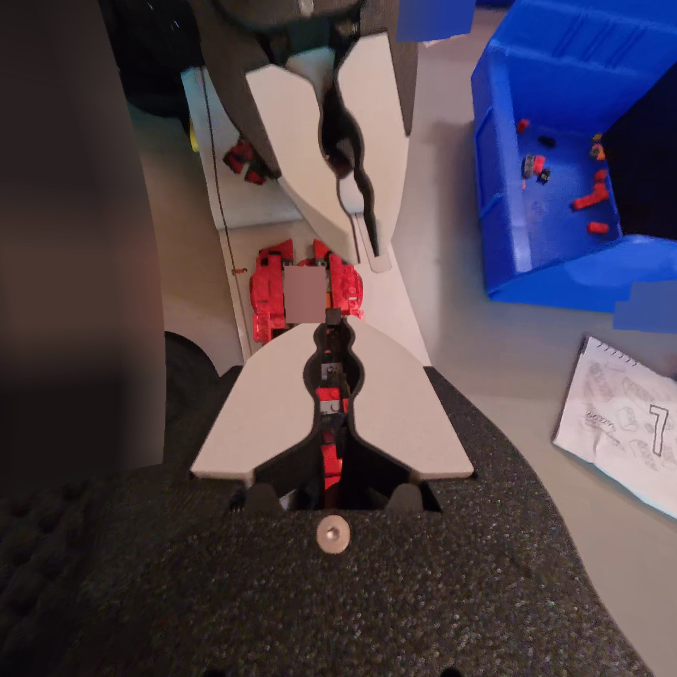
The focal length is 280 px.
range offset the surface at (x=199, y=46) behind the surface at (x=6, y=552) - 44mm
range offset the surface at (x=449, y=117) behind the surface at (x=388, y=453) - 201mm
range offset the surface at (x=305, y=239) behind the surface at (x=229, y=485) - 154mm
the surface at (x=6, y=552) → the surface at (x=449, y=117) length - 428mm
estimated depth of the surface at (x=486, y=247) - 204mm
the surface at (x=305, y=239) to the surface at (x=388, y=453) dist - 184mm
